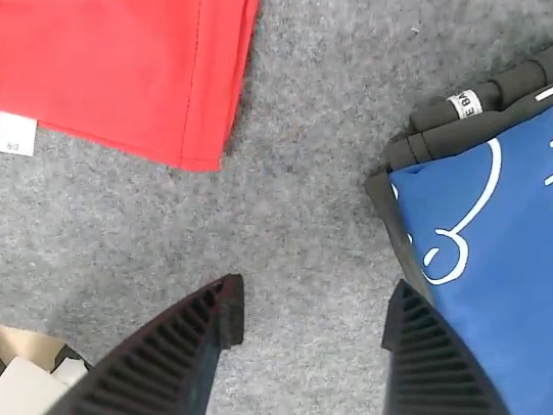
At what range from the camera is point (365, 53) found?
203mm

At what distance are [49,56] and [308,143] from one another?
11.9cm

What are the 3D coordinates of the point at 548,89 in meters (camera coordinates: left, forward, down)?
(-0.113, 0.194, -0.049)

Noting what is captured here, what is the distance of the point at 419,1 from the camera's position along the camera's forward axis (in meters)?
0.196

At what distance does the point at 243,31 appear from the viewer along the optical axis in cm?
19.6

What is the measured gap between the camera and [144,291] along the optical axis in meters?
0.241

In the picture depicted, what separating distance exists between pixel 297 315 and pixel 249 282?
3.3 centimetres

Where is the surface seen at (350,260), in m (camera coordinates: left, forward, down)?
(-0.038, 0.237, 0.027)

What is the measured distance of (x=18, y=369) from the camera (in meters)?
0.222

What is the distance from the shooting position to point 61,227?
0.745 feet

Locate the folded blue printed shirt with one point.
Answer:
(519, 274)

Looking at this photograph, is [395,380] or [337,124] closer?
[395,380]

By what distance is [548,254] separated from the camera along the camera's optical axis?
0.202 meters

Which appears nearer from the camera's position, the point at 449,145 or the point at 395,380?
the point at 395,380

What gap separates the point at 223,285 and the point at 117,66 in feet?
0.407

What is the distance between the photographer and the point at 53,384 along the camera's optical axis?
22.3cm

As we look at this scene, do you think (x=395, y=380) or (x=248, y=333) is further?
(x=248, y=333)

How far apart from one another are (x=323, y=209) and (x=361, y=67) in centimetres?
6.8
